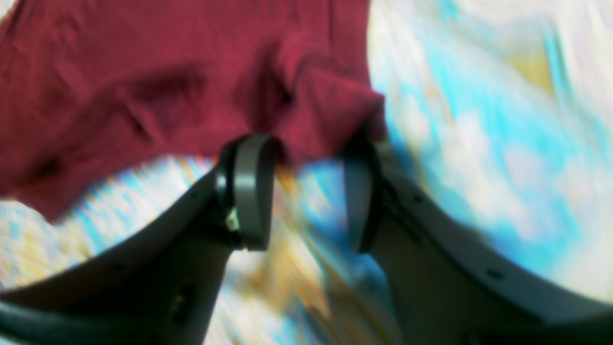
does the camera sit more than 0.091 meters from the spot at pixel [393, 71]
Yes

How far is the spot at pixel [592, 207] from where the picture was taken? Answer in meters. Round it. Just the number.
0.09

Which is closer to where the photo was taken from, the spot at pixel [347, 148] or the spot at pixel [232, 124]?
spot at pixel [347, 148]

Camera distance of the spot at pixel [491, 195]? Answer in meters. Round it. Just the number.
0.10

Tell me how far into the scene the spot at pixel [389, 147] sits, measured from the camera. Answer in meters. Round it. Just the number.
0.11

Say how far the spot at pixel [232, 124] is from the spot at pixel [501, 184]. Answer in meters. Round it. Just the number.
0.12

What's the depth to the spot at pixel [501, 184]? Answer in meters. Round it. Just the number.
0.10

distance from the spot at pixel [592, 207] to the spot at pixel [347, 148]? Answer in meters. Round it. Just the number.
0.08

